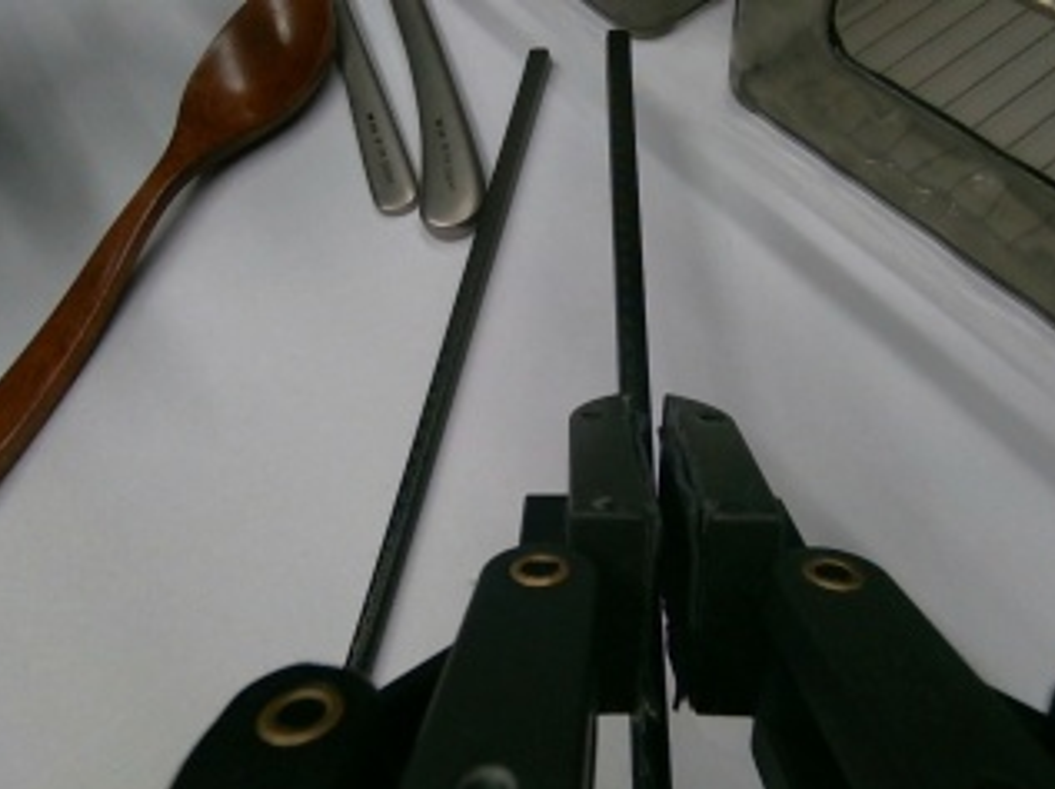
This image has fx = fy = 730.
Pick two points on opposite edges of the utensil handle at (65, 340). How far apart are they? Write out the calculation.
True size ~ 1.5 cm
Edge pixels: (44, 324), (89, 359)
Size in pixels = sqrt((89 - 44)**2 + (359 - 324)**2) = 57 px
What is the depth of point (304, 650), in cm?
14.9
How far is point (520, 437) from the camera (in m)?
0.16
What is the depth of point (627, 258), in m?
0.14
